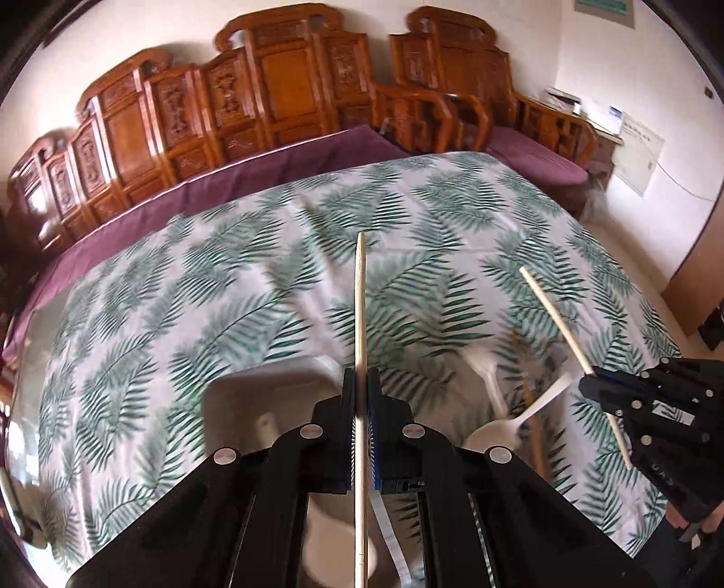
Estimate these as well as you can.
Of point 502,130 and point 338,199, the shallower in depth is point 338,199.
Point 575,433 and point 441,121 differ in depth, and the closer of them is point 575,433.
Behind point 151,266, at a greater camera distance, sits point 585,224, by 781 millimetres.
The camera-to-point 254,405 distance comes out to 242 millimetres.
